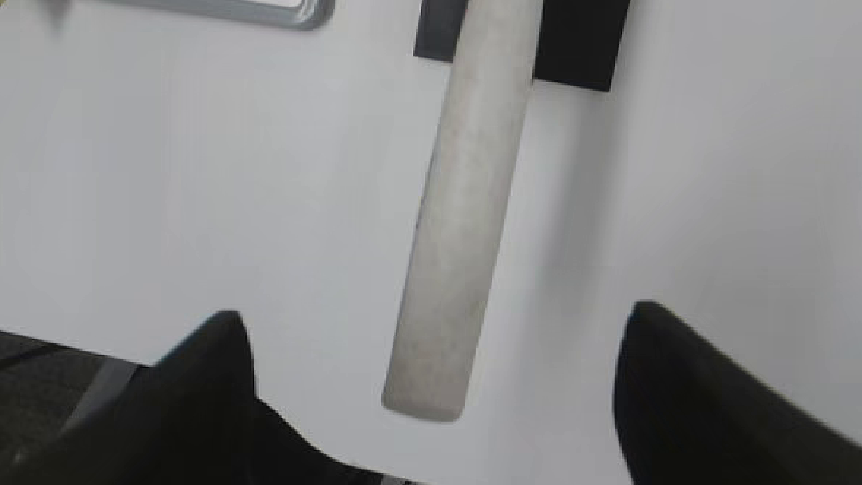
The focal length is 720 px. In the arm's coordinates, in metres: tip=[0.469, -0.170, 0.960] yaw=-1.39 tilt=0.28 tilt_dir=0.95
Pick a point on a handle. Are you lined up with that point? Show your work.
Handle: at (462, 227)
Going straight down, the gripper lands at: (461, 306)
Offset right in the picture ~ -0.001 m
Offset up in the picture ~ 0.017 m
Picture right, in the arm's axes = (cos(yaw), sin(yaw)) = (cos(-1.39), sin(-1.39)) = (0.180, -0.984)
Picture up, in the arm's axes = (-sin(yaw), cos(yaw)) = (0.984, 0.180)
Move = offset right * picture right + offset up * picture up = -0.001 * (0.180, -0.984) + 0.017 * (0.984, 0.180) = (0.017, 0.004) m
New position = tip + move = (0.469, -0.170) + (0.017, 0.004) = (0.486, -0.166) m
Distance to move = sqrt(0.017**2 + 0.004**2) = 0.017 m
Lined up (within 0.02 m)? 0.017 < 0.02, so yes
